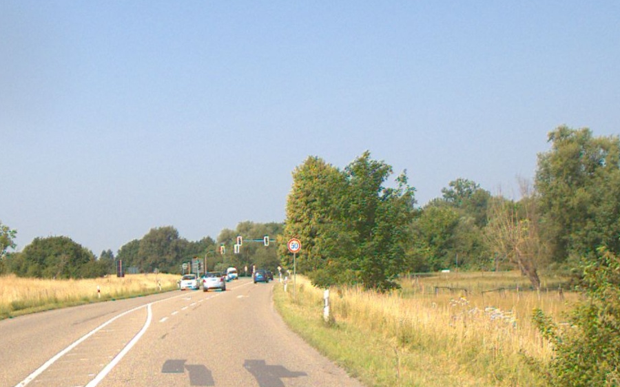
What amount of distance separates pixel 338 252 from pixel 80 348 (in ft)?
90.4

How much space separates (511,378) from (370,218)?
108 ft

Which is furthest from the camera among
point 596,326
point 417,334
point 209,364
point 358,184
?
point 358,184

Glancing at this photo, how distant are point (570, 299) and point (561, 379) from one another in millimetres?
1848

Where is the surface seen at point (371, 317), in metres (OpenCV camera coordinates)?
(1.69, 3.27, 31.02)

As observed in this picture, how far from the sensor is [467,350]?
1944 cm

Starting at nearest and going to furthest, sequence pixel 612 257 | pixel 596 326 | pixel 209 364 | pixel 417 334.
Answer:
pixel 596 326 → pixel 612 257 → pixel 209 364 → pixel 417 334

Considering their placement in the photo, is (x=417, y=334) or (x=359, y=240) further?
(x=359, y=240)

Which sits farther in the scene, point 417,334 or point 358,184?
point 358,184

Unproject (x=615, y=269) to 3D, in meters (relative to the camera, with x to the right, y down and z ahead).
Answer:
(3.59, 0.87, 13.60)

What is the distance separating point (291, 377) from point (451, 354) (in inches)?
177

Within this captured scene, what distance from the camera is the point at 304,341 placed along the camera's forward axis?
2488cm

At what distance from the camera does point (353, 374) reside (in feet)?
56.2

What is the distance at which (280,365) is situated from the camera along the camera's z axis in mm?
18551

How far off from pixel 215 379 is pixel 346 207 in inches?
1296

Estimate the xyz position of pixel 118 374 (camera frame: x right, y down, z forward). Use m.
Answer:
(-2.89, 2.60, 16.51)

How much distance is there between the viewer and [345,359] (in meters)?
19.0

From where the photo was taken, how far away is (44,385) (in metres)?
14.8

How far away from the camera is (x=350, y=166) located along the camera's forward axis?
163 ft

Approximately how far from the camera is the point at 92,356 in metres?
20.2

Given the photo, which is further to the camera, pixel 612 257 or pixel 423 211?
pixel 423 211

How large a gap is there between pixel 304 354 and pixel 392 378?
5.64 m

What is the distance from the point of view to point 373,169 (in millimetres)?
48897
